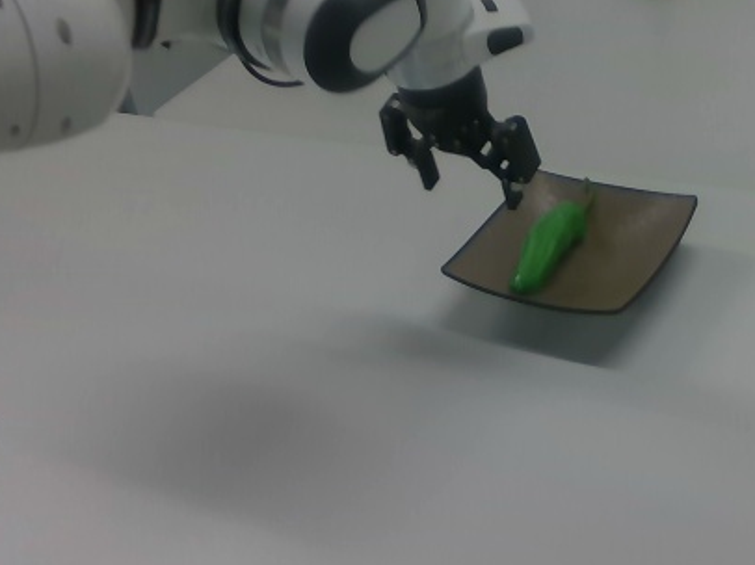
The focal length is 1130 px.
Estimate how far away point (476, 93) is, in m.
0.965
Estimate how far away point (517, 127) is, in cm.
98.1
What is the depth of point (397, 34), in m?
0.833
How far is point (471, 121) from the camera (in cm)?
97.4
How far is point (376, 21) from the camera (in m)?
0.813
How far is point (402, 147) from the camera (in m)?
1.064
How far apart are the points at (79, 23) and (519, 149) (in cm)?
43.2
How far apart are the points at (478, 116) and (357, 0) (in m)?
0.206
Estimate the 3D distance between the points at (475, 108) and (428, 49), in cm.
8.9
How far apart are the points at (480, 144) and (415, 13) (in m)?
0.185
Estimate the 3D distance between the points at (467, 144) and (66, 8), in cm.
42.4
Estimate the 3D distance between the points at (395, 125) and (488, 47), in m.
0.148
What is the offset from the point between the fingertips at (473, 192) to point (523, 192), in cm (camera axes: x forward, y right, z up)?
-3.2, 4.8, -0.1
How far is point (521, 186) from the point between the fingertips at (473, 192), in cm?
6.1
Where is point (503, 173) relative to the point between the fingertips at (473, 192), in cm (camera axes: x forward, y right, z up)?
-6.5, 2.9, 1.5
